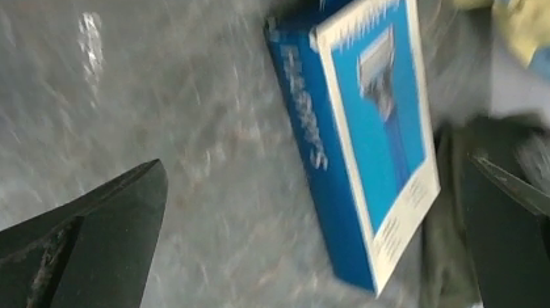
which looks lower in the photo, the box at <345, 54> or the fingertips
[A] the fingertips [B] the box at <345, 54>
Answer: A
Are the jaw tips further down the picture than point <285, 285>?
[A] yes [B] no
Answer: B
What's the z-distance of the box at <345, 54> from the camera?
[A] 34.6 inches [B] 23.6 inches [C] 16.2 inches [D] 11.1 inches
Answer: D
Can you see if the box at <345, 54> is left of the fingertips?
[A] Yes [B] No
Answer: B
